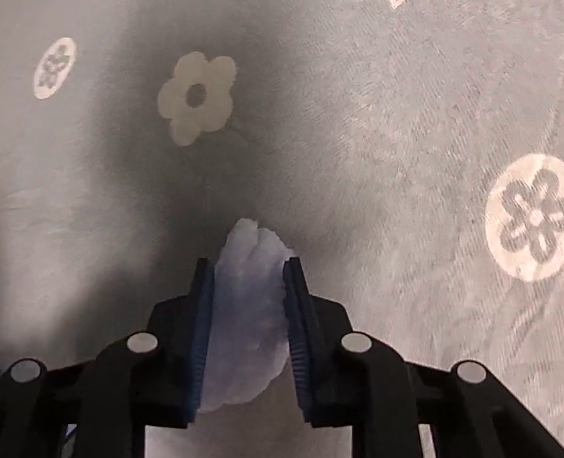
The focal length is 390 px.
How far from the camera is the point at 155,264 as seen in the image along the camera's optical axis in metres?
0.178

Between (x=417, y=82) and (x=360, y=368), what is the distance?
0.370ft

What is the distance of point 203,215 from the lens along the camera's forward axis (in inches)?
6.73

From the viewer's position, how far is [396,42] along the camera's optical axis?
0.142 metres

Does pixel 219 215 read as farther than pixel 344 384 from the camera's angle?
Yes

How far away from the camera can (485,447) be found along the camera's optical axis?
0.053 meters

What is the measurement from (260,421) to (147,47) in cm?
19.9

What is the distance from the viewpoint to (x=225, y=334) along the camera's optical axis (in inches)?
4.80

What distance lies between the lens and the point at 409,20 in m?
0.139

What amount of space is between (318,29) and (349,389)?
5.63 inches

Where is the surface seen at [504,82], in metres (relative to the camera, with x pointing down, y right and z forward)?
(-0.054, 0.090, 0.127)

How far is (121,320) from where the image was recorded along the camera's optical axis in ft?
0.600

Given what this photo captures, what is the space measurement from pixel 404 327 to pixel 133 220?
0.444 ft

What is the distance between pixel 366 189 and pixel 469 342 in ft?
0.241

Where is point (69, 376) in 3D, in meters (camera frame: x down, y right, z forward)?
(0.035, -0.046, 0.072)

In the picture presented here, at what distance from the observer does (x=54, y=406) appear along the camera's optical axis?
0.065 meters

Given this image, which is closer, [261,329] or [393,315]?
[261,329]

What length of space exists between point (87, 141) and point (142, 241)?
7.3 cm

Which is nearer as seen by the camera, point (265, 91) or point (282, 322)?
point (282, 322)

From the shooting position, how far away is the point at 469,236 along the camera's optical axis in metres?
0.134

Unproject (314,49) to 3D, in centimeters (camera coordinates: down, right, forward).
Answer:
(-7.7, 1.5, 15.4)

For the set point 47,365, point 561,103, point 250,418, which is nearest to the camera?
point 561,103

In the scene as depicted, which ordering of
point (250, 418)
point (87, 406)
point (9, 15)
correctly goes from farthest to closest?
point (9, 15) > point (250, 418) > point (87, 406)
